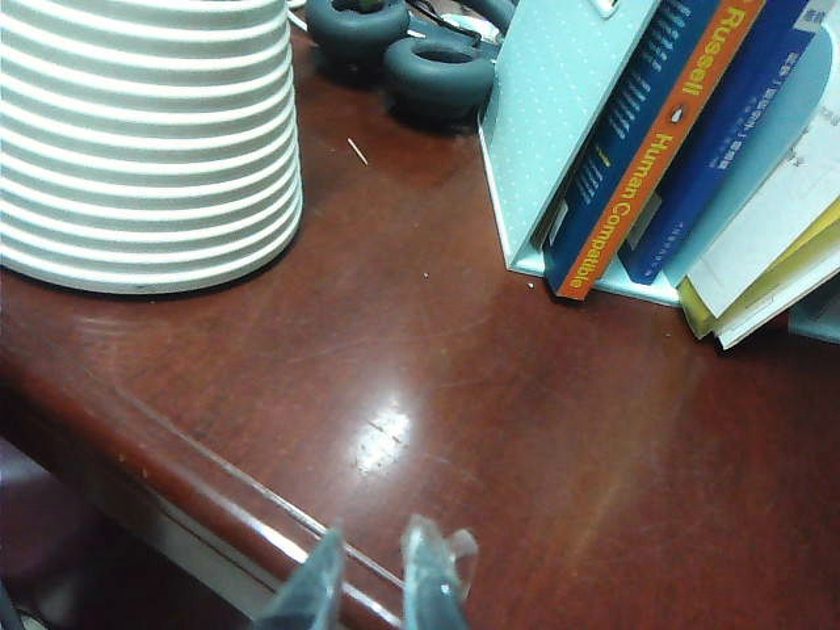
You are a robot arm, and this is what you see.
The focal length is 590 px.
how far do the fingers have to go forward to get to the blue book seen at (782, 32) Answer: Approx. 24.5 cm.
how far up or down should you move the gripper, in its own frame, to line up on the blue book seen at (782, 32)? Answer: In the gripper's frame, the vertical correction needed to align with the blue book seen at (782, 32) is 6.1 cm up.
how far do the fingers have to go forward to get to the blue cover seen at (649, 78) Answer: Approx. 23.8 cm.
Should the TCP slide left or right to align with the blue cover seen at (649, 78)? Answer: Right, I think.
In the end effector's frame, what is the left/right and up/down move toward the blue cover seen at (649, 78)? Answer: Shift 11.0 cm to the right and 4.1 cm up.
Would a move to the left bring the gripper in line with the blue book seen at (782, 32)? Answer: No
